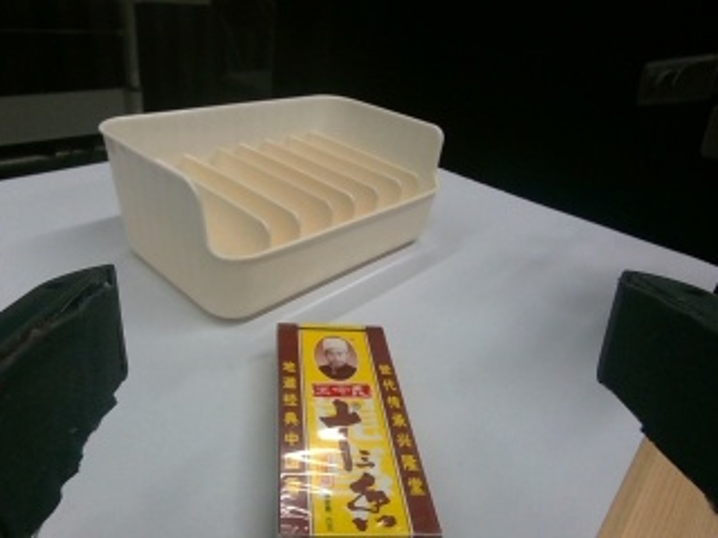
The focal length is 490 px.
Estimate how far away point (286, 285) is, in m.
0.307
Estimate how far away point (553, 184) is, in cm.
85.8
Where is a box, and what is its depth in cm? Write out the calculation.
Pixel: (353, 438)
Opposite edges: (280, 431), (410, 429)
Apparent size = sqrt((410 - 280)^2 + (431 - 429)^2) = 130 px
True size ≈ 5.6 cm
Distance = focal length * true size / apparent size = 490 * 5.6 / 130 = 21.1 cm
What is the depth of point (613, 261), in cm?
42.6
